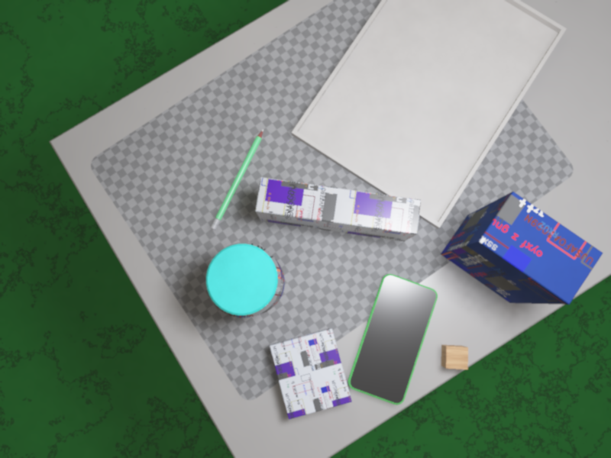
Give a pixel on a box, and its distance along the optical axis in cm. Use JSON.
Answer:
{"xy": [522, 253], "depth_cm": 53.5}

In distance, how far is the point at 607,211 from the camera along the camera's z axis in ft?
2.292

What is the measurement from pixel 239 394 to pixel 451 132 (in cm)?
40.8

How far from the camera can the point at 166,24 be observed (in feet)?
5.125

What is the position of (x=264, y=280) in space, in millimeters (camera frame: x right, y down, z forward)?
(-41, 52, 575)

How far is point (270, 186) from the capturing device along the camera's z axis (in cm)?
62.1

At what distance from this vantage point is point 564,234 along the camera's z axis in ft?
1.760

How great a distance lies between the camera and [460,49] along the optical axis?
2.364 ft

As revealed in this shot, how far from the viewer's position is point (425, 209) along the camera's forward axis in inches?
27.41

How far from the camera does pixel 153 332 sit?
1462mm

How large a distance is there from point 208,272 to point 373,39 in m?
0.368

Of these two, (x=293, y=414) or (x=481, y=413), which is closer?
(x=293, y=414)

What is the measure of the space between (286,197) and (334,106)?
0.161 metres

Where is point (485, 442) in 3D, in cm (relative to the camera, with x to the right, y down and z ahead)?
(44.9, 53.2, 142.7)

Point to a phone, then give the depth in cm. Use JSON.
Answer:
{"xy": [392, 339], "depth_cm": 67.2}

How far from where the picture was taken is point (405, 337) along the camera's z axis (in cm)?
67.3

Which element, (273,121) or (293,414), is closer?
(293,414)

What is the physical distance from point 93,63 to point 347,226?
3.917 ft

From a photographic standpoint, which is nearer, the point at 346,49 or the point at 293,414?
the point at 293,414
